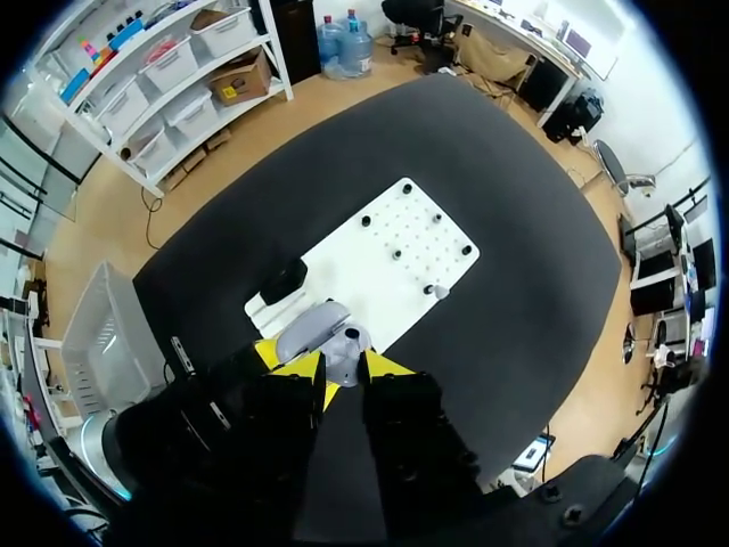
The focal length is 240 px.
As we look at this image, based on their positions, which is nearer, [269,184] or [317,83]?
[269,184]

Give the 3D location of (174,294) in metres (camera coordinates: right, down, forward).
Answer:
(-0.282, 0.046, 0.310)

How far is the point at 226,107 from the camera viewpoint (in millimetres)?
1187

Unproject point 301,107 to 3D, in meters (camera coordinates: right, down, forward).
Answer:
(-0.338, -1.080, 1.364)

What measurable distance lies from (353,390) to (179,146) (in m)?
1.672

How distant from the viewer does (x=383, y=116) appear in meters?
0.378

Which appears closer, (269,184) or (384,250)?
(384,250)

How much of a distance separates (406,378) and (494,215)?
34.0 cm

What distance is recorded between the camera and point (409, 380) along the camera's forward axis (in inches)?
3.27

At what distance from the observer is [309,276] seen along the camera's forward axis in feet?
0.998

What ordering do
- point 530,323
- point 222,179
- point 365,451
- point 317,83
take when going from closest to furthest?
point 365,451 → point 530,323 → point 222,179 → point 317,83

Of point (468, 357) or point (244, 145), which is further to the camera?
point (244, 145)

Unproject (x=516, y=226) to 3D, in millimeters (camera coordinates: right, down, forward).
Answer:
(269, -65, 321)

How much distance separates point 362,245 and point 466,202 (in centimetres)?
17.8

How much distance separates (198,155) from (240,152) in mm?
316

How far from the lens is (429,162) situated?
1.152 feet

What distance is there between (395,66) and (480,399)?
2242 mm

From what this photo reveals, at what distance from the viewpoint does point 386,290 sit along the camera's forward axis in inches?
11.71

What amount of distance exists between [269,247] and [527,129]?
214.3 cm

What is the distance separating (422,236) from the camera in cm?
31.4

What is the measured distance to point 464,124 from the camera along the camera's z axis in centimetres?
37.5

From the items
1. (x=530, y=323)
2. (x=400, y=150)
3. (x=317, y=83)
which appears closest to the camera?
(x=530, y=323)

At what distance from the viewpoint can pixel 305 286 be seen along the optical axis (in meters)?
0.301
